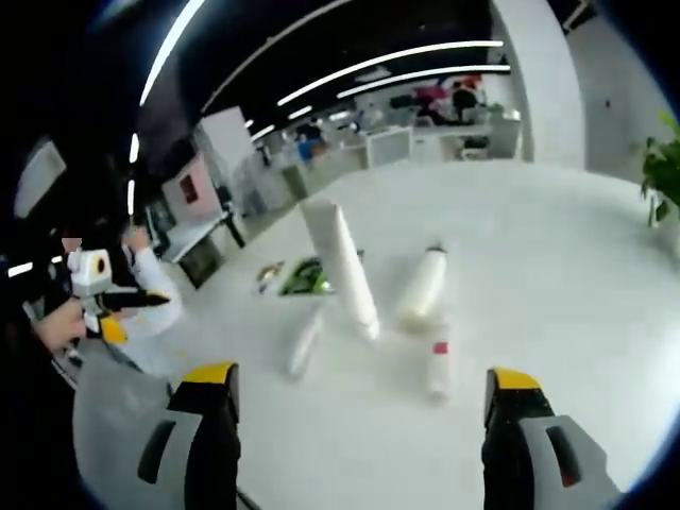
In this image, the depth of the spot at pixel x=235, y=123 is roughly 344.7 centimeters.
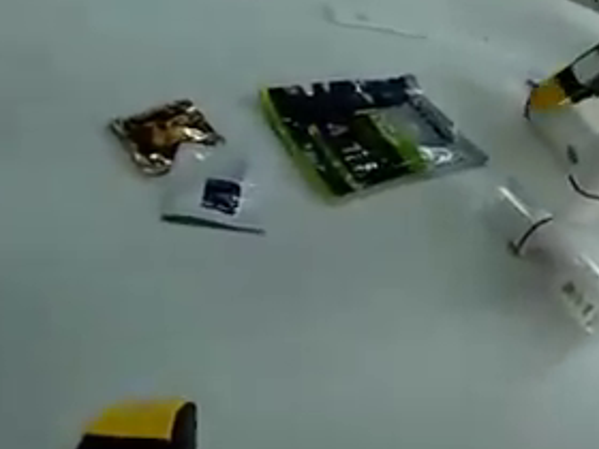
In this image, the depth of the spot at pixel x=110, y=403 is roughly 17.6 centimeters.
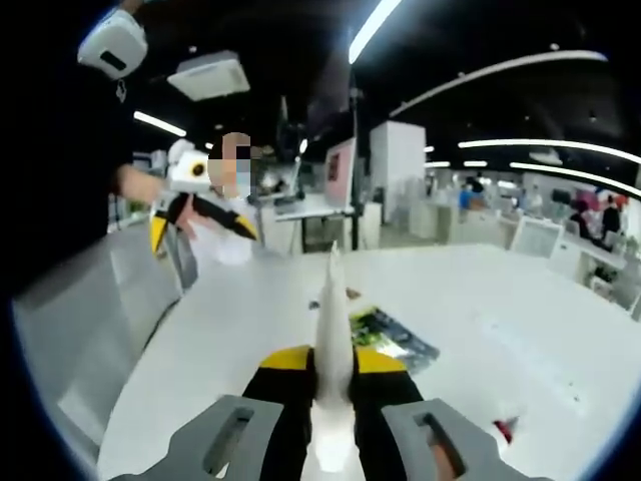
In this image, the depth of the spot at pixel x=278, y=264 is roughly 59.4 centimeters.
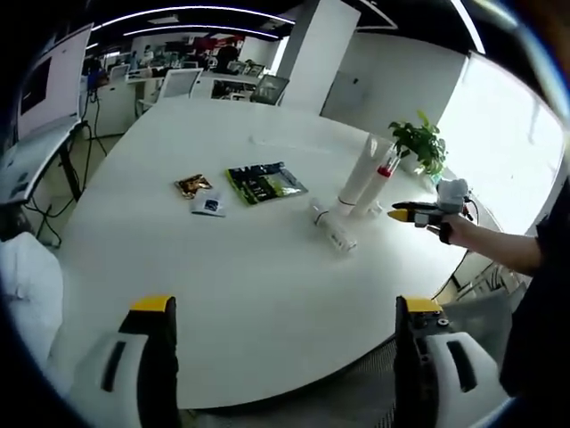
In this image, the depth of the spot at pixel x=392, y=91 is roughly 214.1 centimeters.
